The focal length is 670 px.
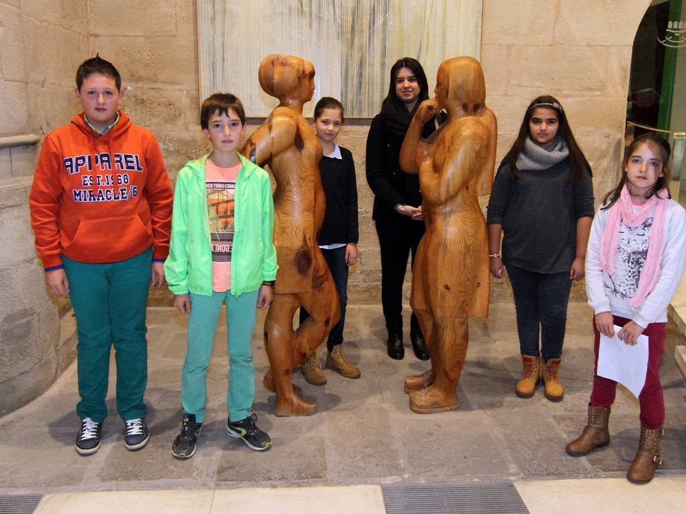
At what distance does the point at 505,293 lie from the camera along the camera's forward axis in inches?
211

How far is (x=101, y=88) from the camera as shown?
2739mm

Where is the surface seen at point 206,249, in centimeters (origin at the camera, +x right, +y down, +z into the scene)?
(-56, -3, 273)

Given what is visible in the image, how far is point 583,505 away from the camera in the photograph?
8.48ft

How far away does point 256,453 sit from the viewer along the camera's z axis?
2946 mm

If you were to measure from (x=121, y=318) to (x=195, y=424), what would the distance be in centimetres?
58

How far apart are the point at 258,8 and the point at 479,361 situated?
2922mm

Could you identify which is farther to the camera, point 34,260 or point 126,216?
point 34,260

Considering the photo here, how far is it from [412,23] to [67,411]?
137 inches

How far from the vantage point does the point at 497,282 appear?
538cm

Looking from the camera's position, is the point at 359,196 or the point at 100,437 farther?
the point at 359,196

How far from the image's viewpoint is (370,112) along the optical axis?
5.02m

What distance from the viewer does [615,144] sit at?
5139 millimetres

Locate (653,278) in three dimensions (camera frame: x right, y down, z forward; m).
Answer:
(1.25, 0.09, 2.64)

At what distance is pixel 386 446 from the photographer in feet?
9.90

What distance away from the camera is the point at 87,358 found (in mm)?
3002

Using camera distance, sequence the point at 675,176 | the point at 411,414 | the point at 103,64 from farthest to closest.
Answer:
the point at 675,176 > the point at 411,414 > the point at 103,64

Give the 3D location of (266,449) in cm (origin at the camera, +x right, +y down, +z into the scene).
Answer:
(-34, 86, 296)

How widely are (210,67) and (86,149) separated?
89.2 inches

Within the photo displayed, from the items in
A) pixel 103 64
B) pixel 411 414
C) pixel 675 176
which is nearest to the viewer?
pixel 103 64

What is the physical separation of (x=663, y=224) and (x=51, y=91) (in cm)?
344

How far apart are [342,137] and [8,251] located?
8.40 ft

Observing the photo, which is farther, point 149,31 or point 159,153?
point 149,31
